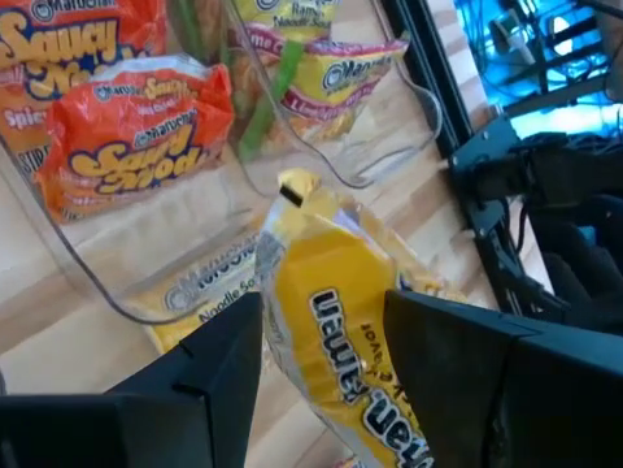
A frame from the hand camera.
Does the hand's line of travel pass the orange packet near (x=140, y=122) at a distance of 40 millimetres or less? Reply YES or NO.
NO
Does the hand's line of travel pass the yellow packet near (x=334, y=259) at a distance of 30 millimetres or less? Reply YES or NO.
YES
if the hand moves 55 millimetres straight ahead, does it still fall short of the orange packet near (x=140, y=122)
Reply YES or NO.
YES
